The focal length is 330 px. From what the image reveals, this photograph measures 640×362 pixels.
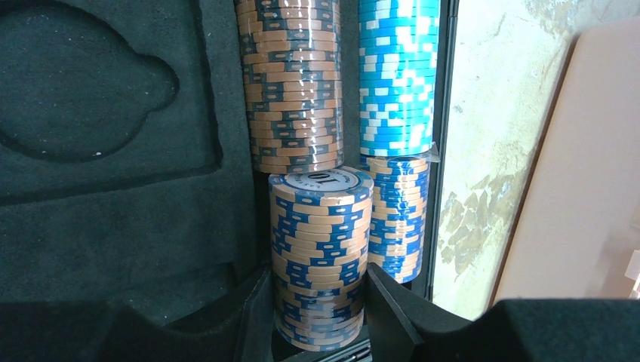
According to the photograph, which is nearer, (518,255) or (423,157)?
(423,157)

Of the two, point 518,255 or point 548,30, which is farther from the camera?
point 518,255

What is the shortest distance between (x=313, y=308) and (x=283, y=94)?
7.6 cm

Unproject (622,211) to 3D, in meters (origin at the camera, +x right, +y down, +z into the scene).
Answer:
(0.223, 0.020, 0.243)

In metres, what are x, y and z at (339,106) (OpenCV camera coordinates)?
(0.005, -0.031, 0.129)

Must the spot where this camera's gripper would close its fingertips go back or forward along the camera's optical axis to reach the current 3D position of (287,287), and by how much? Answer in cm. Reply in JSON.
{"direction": "back", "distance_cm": 2.9}

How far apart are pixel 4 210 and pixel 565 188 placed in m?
0.36

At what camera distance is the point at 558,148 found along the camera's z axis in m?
0.29

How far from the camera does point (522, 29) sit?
258 mm

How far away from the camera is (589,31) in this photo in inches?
10.94

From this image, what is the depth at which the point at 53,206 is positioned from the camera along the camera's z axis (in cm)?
10.5

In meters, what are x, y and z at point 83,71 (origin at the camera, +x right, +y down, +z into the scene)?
(-0.086, -0.041, 0.115)

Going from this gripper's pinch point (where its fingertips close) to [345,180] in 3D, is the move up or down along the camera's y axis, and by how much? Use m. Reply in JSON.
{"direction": "up", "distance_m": 0.038}

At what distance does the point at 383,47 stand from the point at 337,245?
83mm

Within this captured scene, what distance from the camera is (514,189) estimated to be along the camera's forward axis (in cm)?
31.4

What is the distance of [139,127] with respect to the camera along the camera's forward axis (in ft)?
0.41

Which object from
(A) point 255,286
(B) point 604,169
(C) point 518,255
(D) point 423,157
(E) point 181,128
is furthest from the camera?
(C) point 518,255

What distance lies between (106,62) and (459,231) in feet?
0.91

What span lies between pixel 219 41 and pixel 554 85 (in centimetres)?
31.0

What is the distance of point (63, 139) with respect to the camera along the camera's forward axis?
11.7cm

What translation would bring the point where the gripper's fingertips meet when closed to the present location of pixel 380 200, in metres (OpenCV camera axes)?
(0.028, -0.028, 0.011)

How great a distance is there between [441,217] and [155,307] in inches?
8.58

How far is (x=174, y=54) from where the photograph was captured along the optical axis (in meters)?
0.12

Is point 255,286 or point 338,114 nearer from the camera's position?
point 255,286

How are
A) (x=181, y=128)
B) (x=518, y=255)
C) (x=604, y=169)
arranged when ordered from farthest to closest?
(x=518, y=255)
(x=604, y=169)
(x=181, y=128)

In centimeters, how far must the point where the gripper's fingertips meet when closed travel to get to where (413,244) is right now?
5.2

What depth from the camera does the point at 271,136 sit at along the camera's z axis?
0.400 ft
